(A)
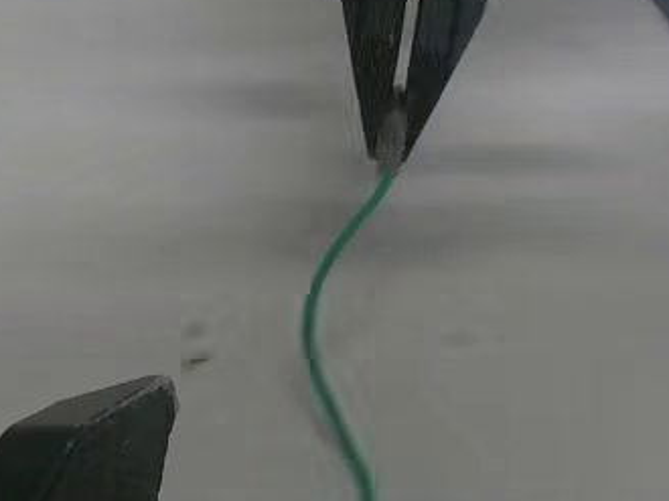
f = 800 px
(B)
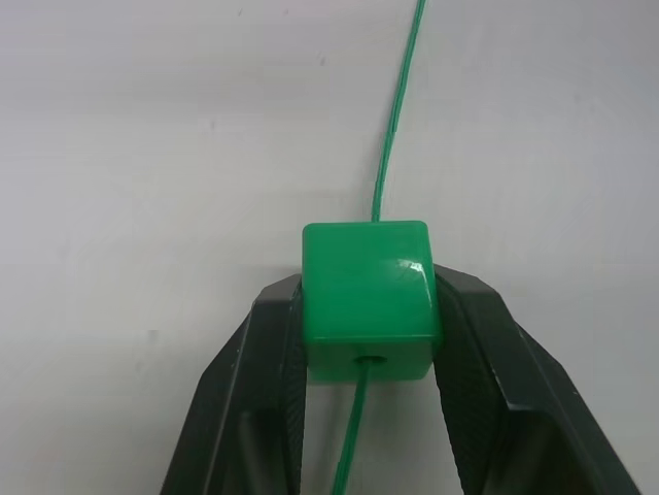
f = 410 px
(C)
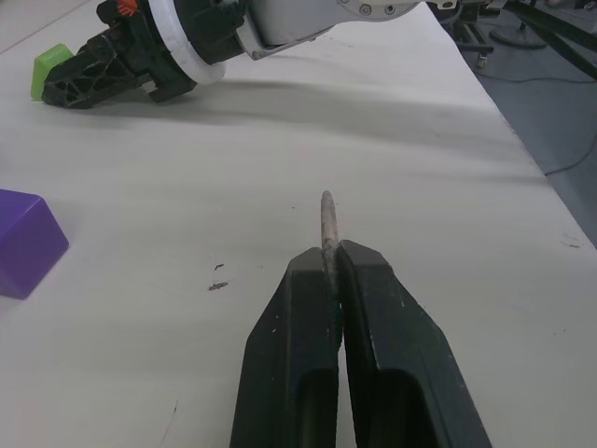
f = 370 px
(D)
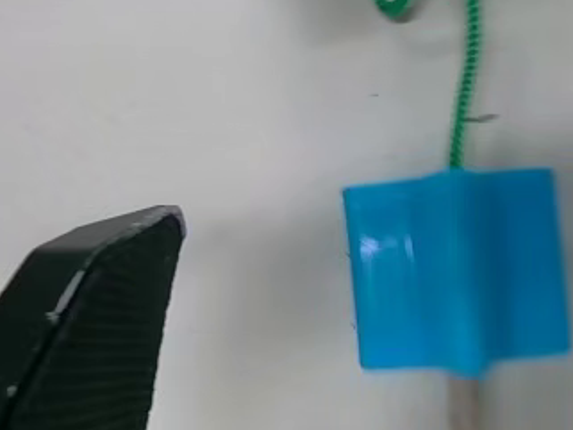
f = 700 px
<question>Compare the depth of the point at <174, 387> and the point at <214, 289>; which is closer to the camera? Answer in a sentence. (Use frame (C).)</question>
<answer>It's the point at <174, 387>.</answer>
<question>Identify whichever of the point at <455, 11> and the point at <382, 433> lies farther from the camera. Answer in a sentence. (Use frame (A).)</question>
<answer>That's the point at <455, 11>.</answer>
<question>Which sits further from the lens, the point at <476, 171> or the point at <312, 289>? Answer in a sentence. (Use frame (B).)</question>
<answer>The point at <476, 171> is the farther one.</answer>
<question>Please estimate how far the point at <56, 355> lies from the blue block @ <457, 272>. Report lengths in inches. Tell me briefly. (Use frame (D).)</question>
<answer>2 in</answer>
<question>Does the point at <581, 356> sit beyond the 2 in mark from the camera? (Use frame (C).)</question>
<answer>Yep</answer>
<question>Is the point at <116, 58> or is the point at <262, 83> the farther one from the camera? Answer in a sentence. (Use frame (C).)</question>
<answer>The point at <262, 83>, it's more distant.</answer>
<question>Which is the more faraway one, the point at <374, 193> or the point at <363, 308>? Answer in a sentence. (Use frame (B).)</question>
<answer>The point at <374, 193> is deeper.</answer>
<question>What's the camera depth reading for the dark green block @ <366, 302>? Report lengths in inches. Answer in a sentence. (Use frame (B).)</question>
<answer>The depth is 3 in.</answer>
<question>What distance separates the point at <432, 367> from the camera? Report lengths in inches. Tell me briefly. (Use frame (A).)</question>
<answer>Looks like 7 in.</answer>
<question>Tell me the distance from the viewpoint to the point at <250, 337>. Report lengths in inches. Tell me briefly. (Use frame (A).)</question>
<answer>Estimated at 8 in.</answer>
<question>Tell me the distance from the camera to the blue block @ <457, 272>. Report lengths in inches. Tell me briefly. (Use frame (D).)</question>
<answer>Estimated at 4 in.</answer>
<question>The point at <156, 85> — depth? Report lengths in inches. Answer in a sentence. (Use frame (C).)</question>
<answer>The point at <156, 85> sits about 9 in away.</answer>
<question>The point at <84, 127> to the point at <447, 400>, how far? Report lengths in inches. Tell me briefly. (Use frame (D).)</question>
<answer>3 in</answer>
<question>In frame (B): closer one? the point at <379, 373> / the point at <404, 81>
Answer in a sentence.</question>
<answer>The closer one is the point at <379, 373>.</answer>
